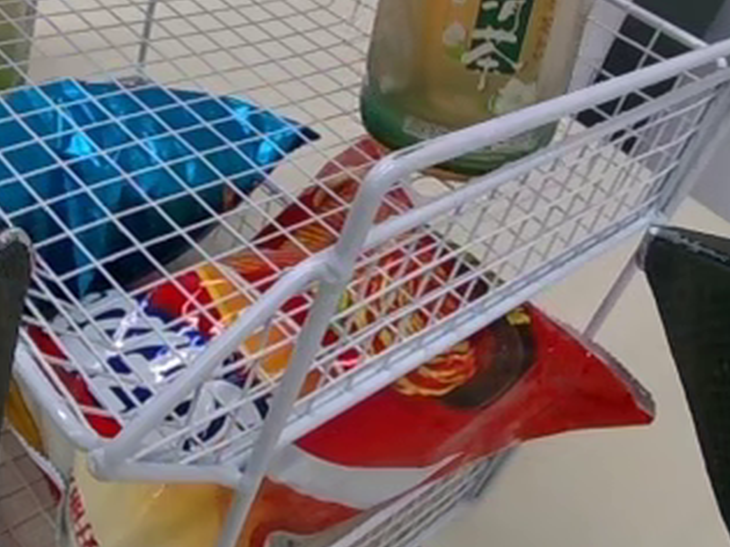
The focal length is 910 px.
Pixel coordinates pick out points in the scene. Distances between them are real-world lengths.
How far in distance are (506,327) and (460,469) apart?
0.067 meters

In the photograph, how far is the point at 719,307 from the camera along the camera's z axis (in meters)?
0.093

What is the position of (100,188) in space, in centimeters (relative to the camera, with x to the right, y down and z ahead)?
(-9.2, -2.9, 30.7)

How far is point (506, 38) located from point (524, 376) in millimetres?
106

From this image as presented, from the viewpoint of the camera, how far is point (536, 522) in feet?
1.309

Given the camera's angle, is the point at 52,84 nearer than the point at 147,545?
No

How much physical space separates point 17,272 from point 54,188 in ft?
0.707

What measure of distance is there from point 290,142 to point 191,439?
195mm

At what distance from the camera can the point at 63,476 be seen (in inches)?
10.71

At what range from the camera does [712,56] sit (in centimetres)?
21.3

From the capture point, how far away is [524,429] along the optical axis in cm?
31.3

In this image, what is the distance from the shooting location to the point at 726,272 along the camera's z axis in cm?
9.2

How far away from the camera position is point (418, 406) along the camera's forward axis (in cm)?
27.1

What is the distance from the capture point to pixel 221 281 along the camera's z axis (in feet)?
0.899

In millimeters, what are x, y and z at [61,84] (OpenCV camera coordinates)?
(-109, -68, 313)

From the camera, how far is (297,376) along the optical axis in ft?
0.508

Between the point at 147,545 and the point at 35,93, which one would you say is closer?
the point at 147,545

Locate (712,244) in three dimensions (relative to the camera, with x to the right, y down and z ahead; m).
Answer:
(0.036, -0.003, 0.099)
